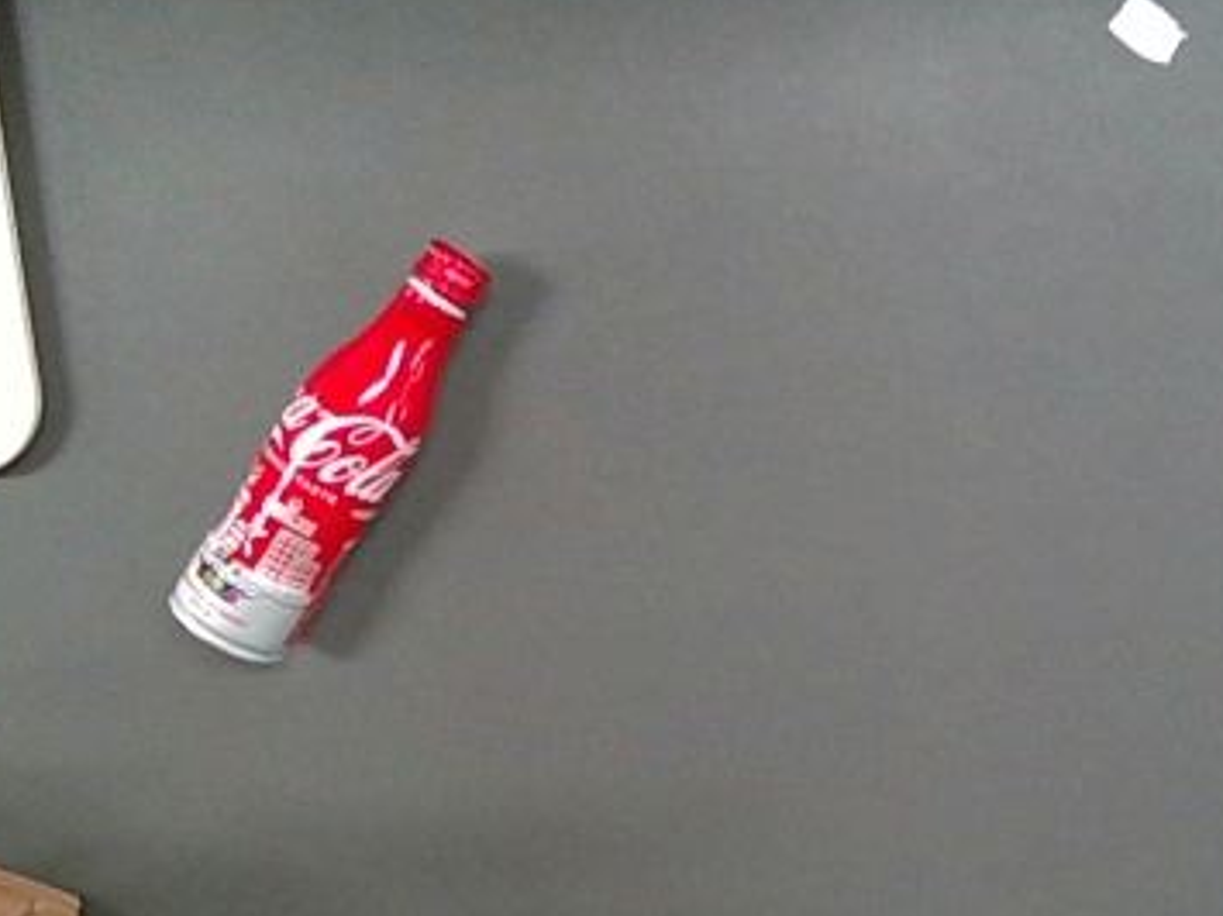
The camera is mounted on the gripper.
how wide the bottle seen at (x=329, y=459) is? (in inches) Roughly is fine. About 2 inches across.
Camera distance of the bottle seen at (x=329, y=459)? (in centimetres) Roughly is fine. It's about 52 centimetres away.
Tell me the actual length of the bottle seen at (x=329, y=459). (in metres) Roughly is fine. Approximately 0.19 metres.
